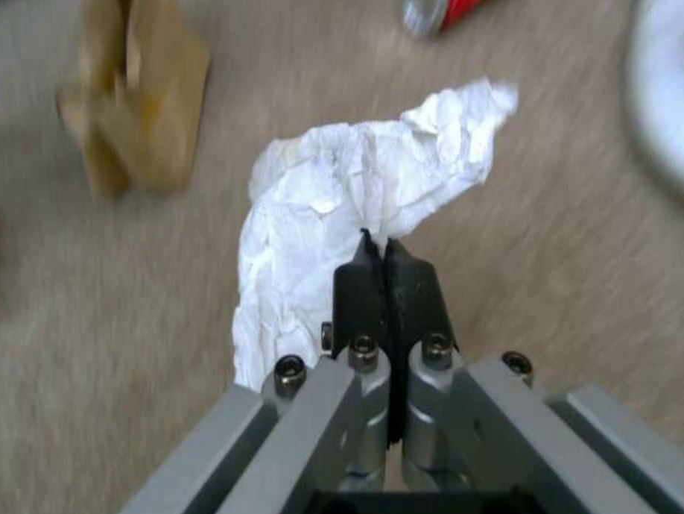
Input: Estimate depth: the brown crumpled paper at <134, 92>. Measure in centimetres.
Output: 24.3cm, roughly.
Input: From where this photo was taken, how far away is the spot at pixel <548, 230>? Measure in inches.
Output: Roughly 8.3in.
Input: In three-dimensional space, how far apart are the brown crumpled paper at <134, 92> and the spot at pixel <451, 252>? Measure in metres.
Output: 0.221m or so.
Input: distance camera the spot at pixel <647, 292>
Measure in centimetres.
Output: I'd estimate 19.1cm.
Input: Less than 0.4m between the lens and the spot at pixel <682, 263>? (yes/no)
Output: yes
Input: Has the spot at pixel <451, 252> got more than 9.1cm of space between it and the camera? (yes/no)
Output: yes
